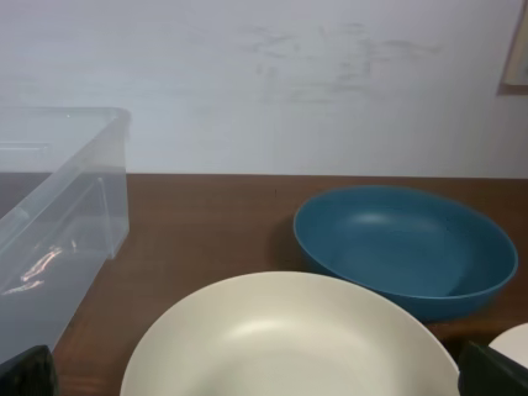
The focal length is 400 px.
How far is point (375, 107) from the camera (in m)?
0.568
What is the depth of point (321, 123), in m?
0.584
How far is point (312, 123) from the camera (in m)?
0.584
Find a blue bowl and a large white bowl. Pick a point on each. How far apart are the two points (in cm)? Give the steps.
Blue bowl: at (390, 238), depth ~ 45.6 cm
Large white bowl: at (283, 359), depth ~ 30.3 cm
Offset across the image ~ 16.0 cm
Depth offset = 45.6 - 30.3 = 15.3 cm
Total distance = sqrt(offset across the image**2 + depth offset**2) = sqrt(16.0**2 + 15.3**2) = 22.1 cm
